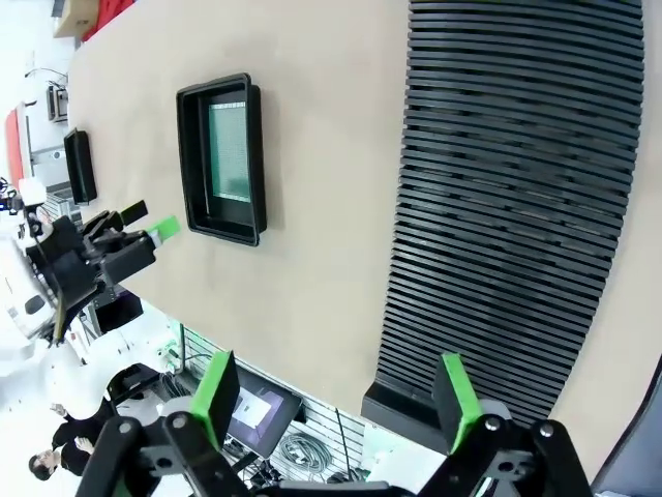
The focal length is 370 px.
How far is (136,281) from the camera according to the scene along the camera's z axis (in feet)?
2.393

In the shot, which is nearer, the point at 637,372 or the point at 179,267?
the point at 637,372

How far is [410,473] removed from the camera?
523 millimetres

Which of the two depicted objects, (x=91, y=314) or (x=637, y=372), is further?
(x=91, y=314)

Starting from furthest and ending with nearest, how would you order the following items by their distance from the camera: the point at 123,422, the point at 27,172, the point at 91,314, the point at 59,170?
1. the point at 59,170
2. the point at 91,314
3. the point at 27,172
4. the point at 123,422

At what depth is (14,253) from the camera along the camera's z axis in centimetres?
25.2

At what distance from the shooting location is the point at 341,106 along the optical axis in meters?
0.326

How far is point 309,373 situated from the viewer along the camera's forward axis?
0.473 meters

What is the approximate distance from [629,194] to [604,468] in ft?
0.912

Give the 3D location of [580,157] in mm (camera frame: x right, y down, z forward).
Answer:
(171, -69, 206)

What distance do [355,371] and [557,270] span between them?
0.263 meters

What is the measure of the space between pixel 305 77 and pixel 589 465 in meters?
0.493

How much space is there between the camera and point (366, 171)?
0.334 meters

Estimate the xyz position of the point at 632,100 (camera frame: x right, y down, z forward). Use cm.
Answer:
(20.0, -10.4, 16.9)

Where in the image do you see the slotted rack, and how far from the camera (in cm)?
(517, 207), 24.4 cm

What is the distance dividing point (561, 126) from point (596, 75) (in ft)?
0.155

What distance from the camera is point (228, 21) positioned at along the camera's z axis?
14.51 inches

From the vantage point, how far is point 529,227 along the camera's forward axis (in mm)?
243
